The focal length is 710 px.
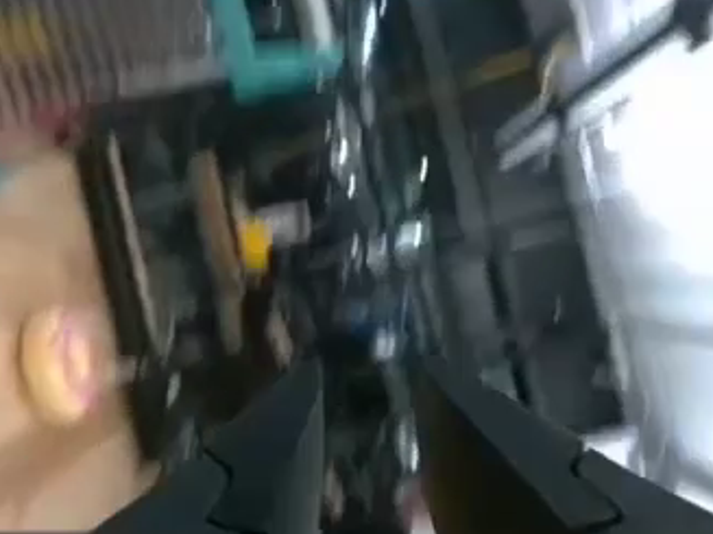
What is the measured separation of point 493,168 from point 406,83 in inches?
30.13

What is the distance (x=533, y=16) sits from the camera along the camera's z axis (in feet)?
14.48

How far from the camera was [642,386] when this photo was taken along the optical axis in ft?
14.50

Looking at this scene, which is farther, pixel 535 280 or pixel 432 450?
pixel 535 280

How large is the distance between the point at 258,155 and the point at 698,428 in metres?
3.04

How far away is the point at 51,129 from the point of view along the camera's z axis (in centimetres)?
40.9

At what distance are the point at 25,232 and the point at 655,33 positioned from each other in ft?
11.32

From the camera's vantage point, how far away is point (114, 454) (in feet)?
2.02

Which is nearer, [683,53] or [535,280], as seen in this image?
[683,53]

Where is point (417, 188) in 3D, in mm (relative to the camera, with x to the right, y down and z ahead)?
(374, -493, 4475)

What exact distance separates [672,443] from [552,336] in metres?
0.90

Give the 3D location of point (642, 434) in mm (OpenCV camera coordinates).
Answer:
(1753, 1036, 4460)

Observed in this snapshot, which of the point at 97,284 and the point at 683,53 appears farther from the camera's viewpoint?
the point at 683,53

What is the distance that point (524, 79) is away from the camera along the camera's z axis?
14.576 ft

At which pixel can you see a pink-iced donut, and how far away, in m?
(64,362), 0.500 m

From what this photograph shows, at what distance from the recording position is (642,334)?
4.27 meters

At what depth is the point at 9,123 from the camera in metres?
0.40

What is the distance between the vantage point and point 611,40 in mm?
3937
